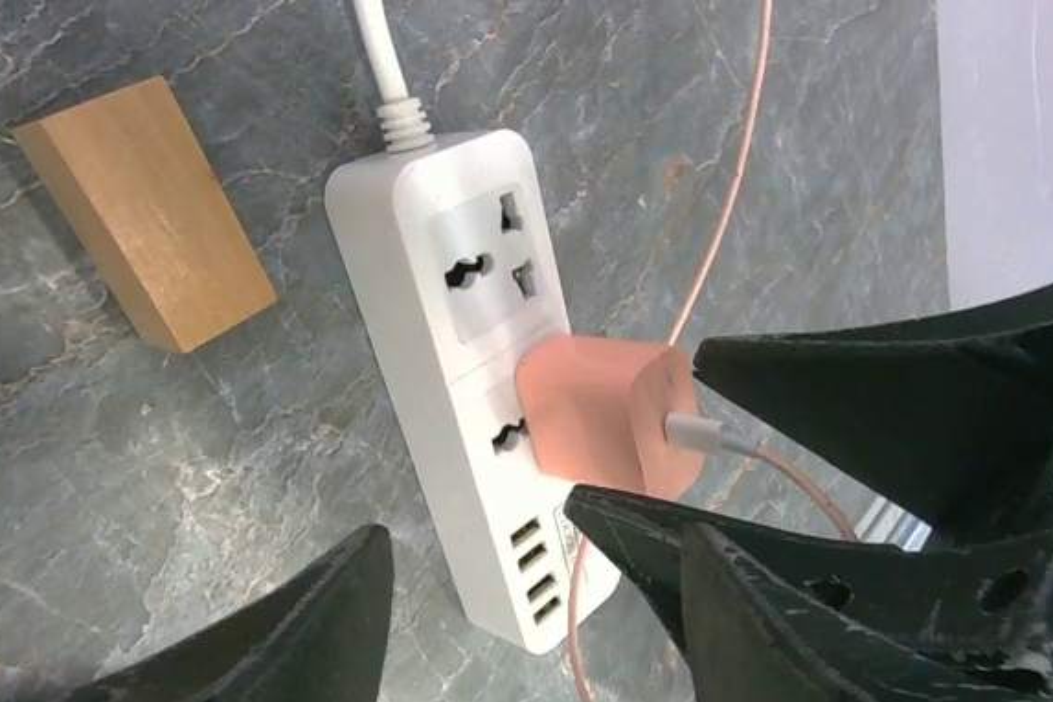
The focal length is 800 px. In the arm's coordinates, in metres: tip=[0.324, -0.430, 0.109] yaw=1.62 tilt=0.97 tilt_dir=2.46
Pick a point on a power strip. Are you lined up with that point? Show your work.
Power strip: at (436, 212)
Where the gripper would land if lowered straight down: (290, 459)
Error right in the picture ≈ 0.027 m
Error up in the picture ≈ 0.064 m
Picture right, in the arm's axes = (cos(yaw), sin(yaw)) = (cos(1.62), sin(1.62)) = (-0.049, 0.999)
Picture up, in the arm's axes = (-sin(yaw), cos(yaw)) = (-0.999, -0.049)
Move = error right × picture right + error up × picture up = 0.027 × (-0.049, 0.999) + 0.064 × (-0.999, -0.049) = (-0.065, 0.024) m
Target = tip + move = (0.324, -0.430) + (-0.065, 0.024) = (0.259, -0.406) m
Distance to move = √((-0.065)² + 0.024²) = 0.069 m
Lined up (within 0.02 m)? 0.069 ≥ 0.02, so no
